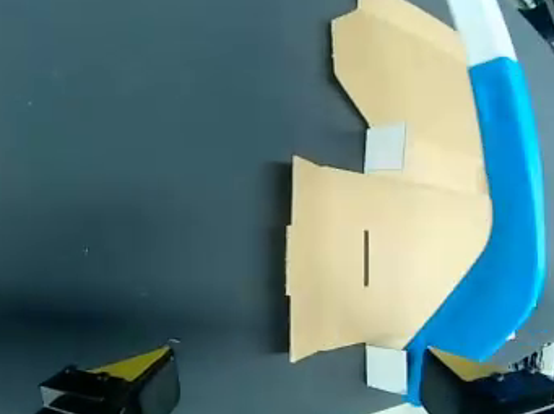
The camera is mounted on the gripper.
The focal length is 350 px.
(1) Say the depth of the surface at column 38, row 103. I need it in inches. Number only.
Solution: 7.1
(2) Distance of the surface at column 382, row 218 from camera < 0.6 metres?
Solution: yes
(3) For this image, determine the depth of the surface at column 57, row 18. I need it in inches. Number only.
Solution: 7.4
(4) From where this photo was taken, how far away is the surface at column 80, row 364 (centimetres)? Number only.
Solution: 17.2
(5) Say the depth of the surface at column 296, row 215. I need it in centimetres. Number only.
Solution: 24.1
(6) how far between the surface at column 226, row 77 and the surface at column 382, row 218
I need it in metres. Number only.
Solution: 0.169
